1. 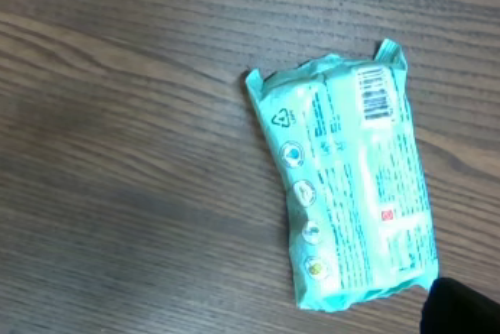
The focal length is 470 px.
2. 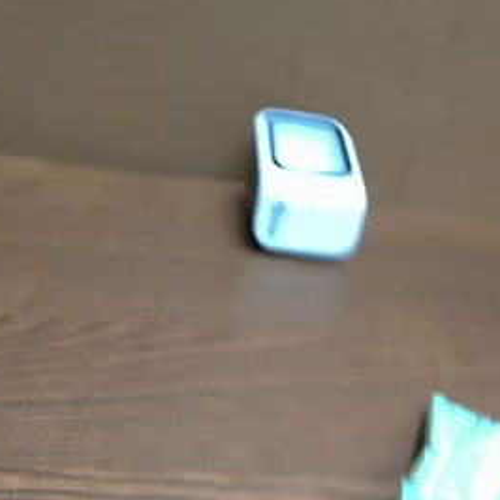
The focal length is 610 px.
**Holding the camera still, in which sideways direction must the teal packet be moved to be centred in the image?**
Left.

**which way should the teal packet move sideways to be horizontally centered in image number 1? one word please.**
Left.

